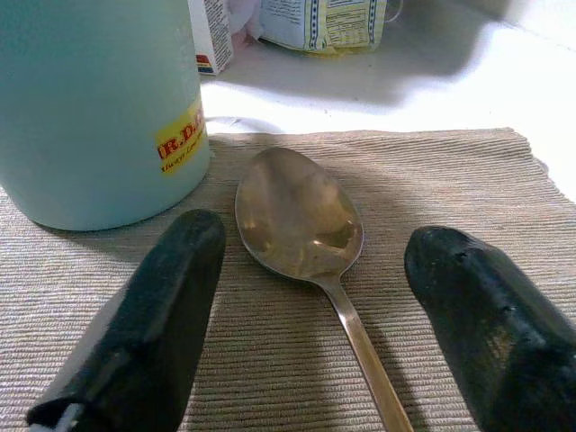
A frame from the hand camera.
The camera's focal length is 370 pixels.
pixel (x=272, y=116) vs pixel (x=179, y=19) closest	pixel (x=179, y=19)
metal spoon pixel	(x=302, y=220)
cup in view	yes
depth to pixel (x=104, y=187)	11 cm
